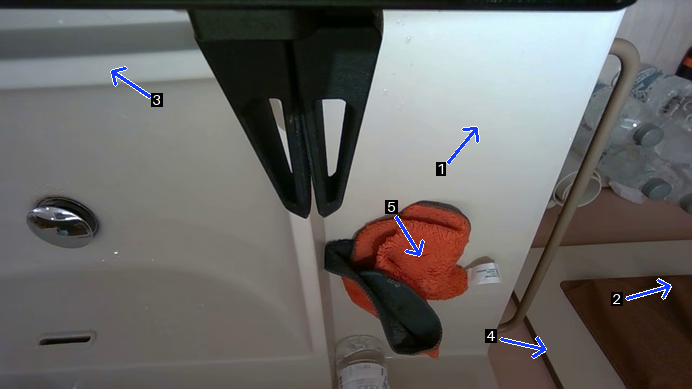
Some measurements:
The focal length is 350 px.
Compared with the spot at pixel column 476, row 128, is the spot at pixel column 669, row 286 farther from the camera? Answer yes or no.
Yes

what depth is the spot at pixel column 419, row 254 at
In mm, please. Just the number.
323

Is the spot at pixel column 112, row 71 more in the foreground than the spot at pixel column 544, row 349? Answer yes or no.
Yes

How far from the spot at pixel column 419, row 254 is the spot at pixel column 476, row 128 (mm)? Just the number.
121

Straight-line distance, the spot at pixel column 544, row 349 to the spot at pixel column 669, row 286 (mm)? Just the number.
252

